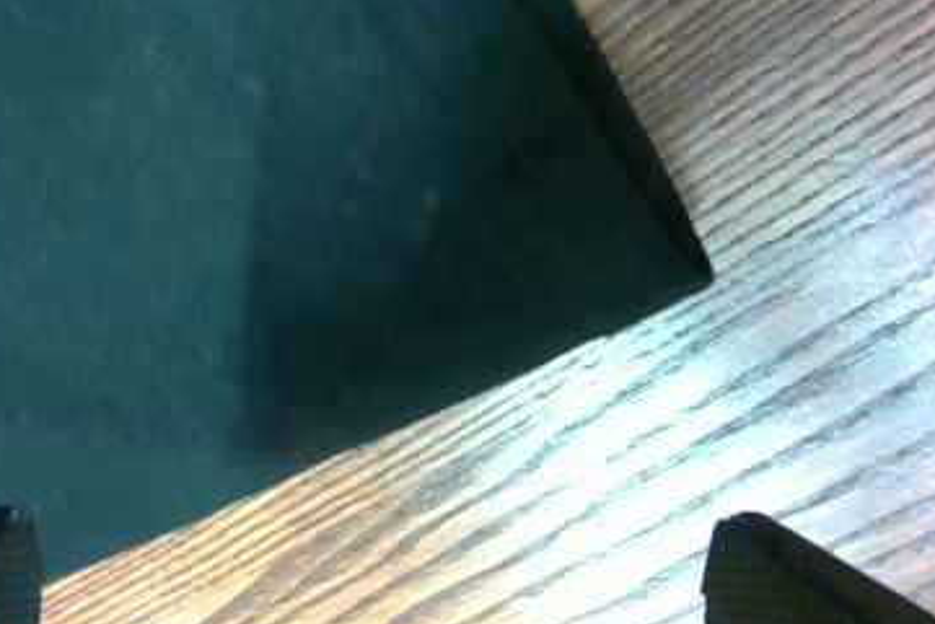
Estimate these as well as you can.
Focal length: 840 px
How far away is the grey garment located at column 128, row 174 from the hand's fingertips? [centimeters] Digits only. 8.6
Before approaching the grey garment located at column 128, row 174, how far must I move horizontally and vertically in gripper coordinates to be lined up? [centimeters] 4.4 left; 2.0 up
